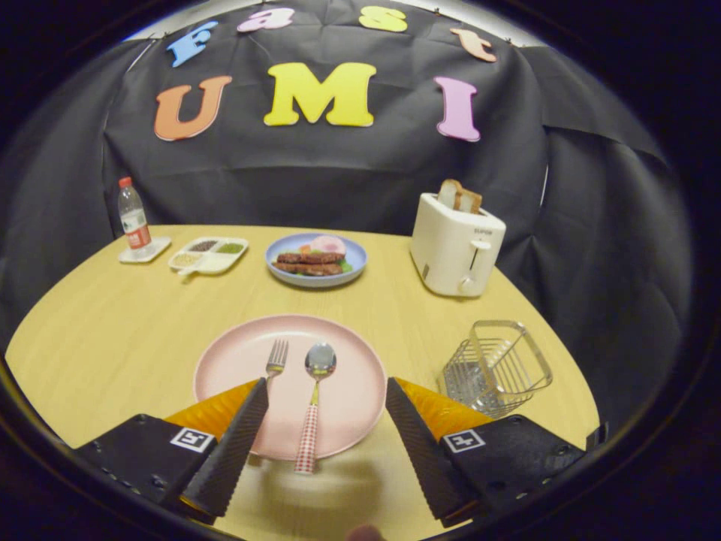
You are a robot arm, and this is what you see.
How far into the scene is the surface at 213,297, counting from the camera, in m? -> 0.346
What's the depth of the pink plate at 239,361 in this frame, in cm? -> 23.1
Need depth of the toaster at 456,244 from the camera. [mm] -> 374
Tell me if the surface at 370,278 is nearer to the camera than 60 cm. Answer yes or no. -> Yes
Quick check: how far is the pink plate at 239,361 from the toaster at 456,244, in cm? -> 36.6
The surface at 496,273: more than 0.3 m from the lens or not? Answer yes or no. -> Yes
